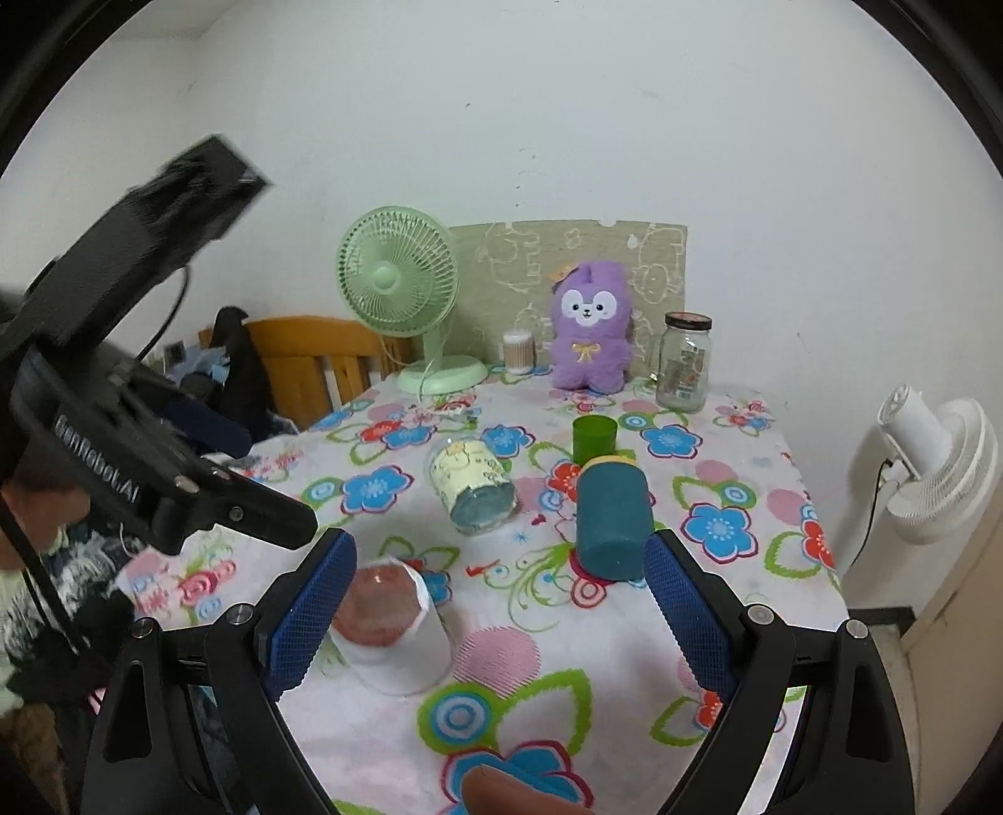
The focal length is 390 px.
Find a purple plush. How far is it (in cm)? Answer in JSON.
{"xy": [590, 310], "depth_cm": 58.6}
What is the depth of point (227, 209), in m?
0.081
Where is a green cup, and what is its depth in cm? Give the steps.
Location: (593, 434)
Edges: (573, 440), (616, 439)
Span in pixels = √((616 − 573)² + (440 − 439)²) = 43 px
Actual span ≈ 4.8 cm
Distance = focal length × actual span ÷ span in pixels = 390 × 4.8 ÷ 43 = 43.5 cm
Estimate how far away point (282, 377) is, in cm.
100.6
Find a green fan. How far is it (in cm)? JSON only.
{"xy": [399, 276], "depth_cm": 53.2}
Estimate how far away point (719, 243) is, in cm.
52.0
